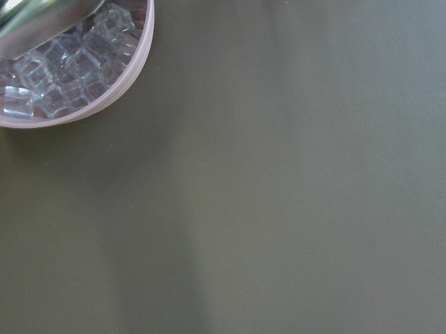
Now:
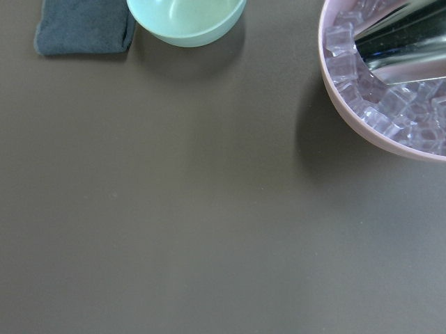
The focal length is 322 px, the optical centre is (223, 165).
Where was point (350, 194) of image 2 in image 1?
[66, 161]
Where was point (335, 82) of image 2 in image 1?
out of view
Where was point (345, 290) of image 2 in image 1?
[87, 246]
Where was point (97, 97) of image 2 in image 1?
out of view
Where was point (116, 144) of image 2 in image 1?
out of view
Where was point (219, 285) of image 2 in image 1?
out of view
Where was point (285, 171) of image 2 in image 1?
[3, 160]
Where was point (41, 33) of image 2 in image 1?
out of view
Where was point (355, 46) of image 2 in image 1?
out of view
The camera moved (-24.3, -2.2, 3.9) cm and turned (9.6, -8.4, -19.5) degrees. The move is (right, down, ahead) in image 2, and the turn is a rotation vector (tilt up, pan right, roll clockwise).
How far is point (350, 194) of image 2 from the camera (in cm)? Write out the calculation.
Match in image 1: (66, 161)
Lens distortion: small
Corrected for the turn = (66, 161) rotated by (-9.6, 8.4, 19.5) degrees = (121, 171)
Parallax in x = 121 - 350 = -229 px
Pixels from centre = 121 - 223 = -102 px
Depth = (focal length * move right - pixels from centre * move ahead) / parallax = (322 * (-24.3) - (-102) * 3.9) / (-229) = (-7824.6 - (-397.8)) / (-229) = -7426.8 / (-229) = 32.4 cm
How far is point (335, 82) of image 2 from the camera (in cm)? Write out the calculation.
Match in image 1: out of view, so can't triangulate
Depth by eye ~ 28.1 cm
